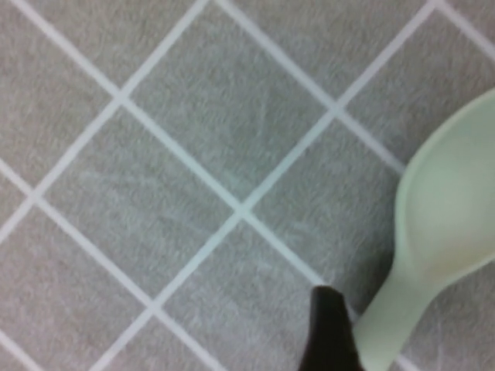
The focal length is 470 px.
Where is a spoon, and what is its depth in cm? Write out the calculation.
Location: (445, 193)
Endpoints: (412, 329), (487, 92)
Size in the image = √((487 - 412)² + (329 - 92)²) = 249 px
Actual size ≈ 6.7 cm
Distance = focal length · actual size / size in the image = 470 · 6.7 / 249 = 12.6 cm
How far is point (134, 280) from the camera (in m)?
0.143
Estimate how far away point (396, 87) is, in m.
0.136
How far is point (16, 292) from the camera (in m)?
0.145
